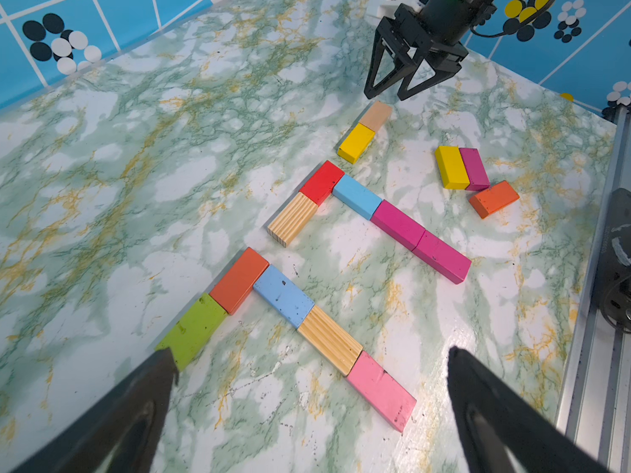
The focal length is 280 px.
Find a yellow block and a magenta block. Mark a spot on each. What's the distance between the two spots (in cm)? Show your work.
Yellow block: pixel (448, 154), depth ~ 40.5 cm
Magenta block: pixel (391, 220), depth ~ 34.5 cm
Offset in the image plane ~ 12.9 cm
Depth offset = 40.5 - 34.5 = 6.0 cm
Straight-line distance = sqrt(offset in the image plane**2 + depth offset**2) = sqrt(12.9**2 + 6.0**2) = 14.2 cm
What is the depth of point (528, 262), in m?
0.35
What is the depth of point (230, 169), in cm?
37.4
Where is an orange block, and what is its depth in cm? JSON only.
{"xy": [233, 287], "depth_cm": 29.0}
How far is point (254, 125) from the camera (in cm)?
41.4
